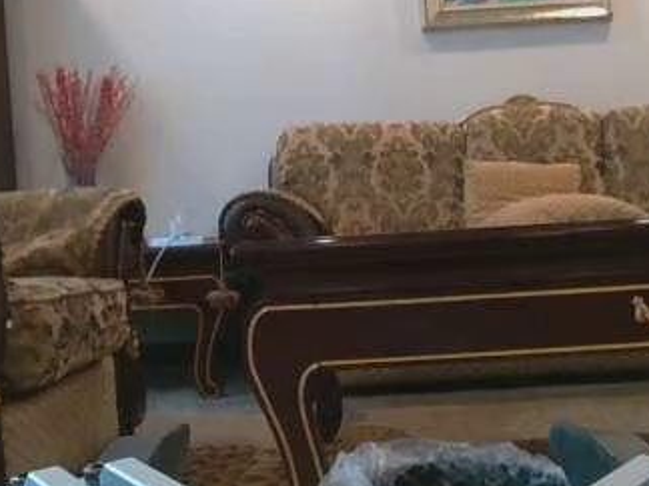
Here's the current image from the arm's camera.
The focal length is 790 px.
Could you estimate how far the trash bin at (445, 473) is from the camera in metres? A rough figure will do. -> 0.9 m
How far is the table at (605, 293) from me, looking through this camera in metres? A rough figure will do. -> 1.2 m
Work out how far pixel (19, 13) is from the camera's viewpoint. (in metres) A rough figure will do. -> 3.5 m
What distance is pixel (617, 151) from the camera at in metres? A rough figure will do. -> 3.1 m
Find which of pixel (255, 207) and pixel (97, 209) lies farther from the camera. -> Pixel (255, 207)
Which of the two, pixel (499, 41) or pixel (327, 317), is further from the camera? -> Pixel (499, 41)
distance from the trash bin at (445, 473) to pixel (617, 151) in metres? A rough figure will do. -> 2.5 m
How far is the table at (605, 293) located from pixel (97, 209) in metres? A rough figure will do. -> 1.2 m
